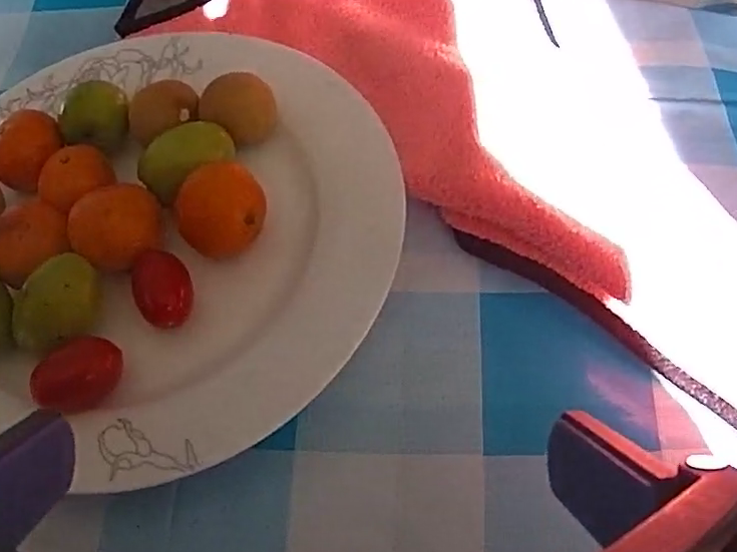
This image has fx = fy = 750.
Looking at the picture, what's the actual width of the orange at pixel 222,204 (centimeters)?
3.1cm.
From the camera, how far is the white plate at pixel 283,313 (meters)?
0.237m.
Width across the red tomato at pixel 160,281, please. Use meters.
0.020m.
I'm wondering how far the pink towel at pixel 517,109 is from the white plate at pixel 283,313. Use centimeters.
10.6cm.
